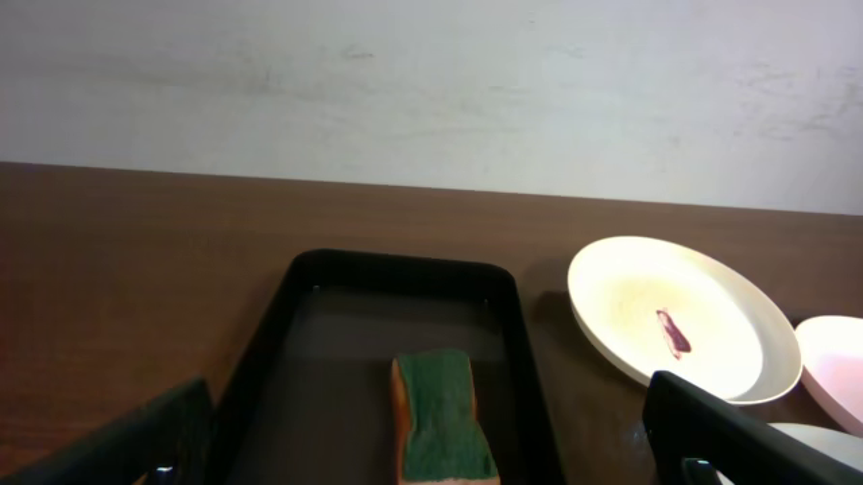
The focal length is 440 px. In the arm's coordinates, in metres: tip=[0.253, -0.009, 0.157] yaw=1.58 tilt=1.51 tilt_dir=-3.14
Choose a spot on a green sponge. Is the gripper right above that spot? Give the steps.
Green sponge: pixel (448, 453)
Where the gripper would land: below the image
Error right in the image ≈ 0.024 m
Error up in the image ≈ 0.085 m
Image right, in the arm's axes = (cos(yaw), sin(yaw)) = (cos(1.58), sin(1.58)) = (-0.009, 1.000)
Image up, in the arm's axes = (-sin(yaw), cos(yaw)) = (-1.000, -0.009)
Move = error right * image right + error up * image up = 0.024 * (-0.009, 1.000) + 0.085 * (-1.000, -0.009) = (-0.085, 0.023) m
New position = tip + move = (0.253, -0.009) + (-0.085, 0.023) = (0.168, 0.014) m
Length of the move = sqrt((-0.085)^2 + 0.023^2) = 0.088 m
Lined up (within 0.02 m)? 0.088 >= 0.02, so no
